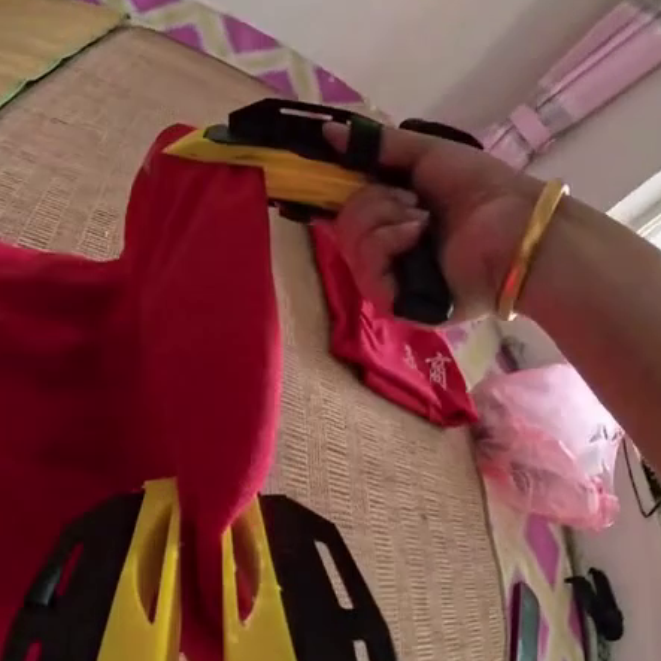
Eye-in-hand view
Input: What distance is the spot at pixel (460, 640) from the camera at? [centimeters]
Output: 42.6 centimeters
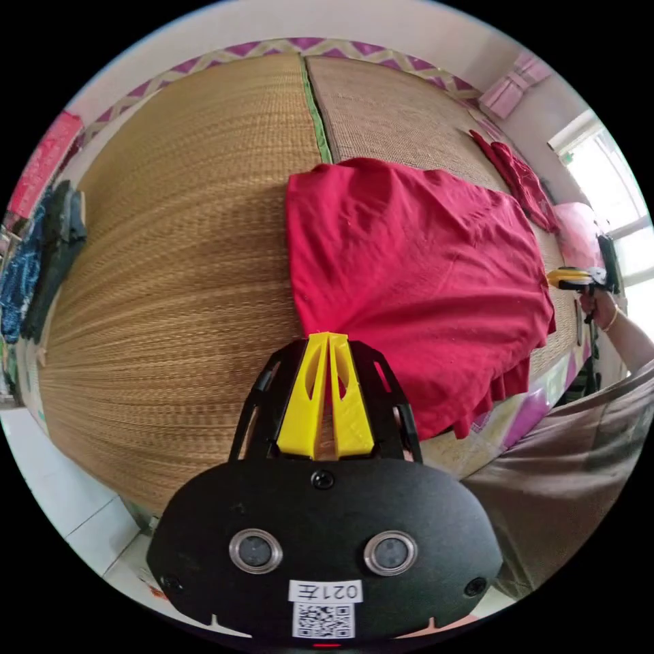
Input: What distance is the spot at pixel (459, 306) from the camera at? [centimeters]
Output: 18.9 centimeters
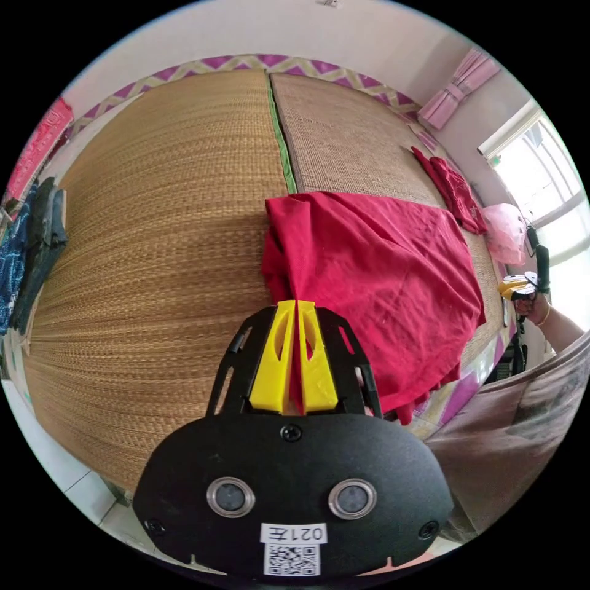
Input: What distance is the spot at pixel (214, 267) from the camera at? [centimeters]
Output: 17.4 centimeters
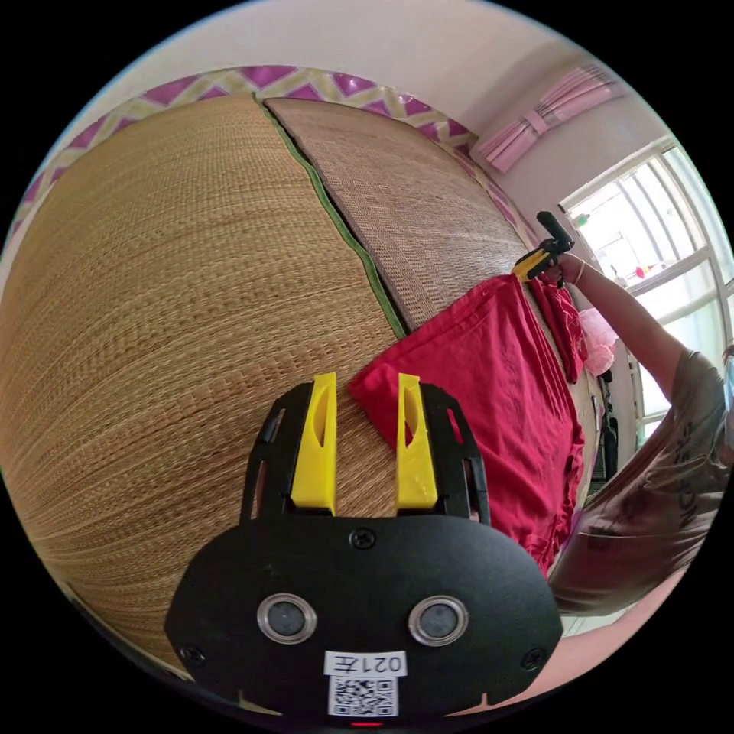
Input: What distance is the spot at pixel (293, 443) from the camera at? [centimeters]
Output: 7.9 centimeters
